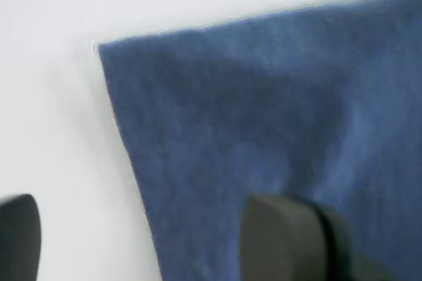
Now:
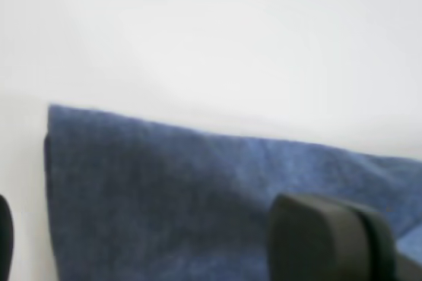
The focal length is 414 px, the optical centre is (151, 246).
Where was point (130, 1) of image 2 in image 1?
out of view
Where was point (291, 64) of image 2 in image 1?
out of view
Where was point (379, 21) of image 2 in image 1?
out of view
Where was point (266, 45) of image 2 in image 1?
out of view
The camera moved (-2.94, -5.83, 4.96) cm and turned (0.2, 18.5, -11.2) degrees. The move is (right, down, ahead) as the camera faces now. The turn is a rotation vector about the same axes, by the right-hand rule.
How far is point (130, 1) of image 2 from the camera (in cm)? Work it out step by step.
Same point in image 1: out of view, so can't triangulate
Depth by eye ~ 13.3 cm
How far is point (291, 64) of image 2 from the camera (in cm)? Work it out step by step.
Same point in image 1: out of view, so can't triangulate
Depth by eye ~ 14.6 cm
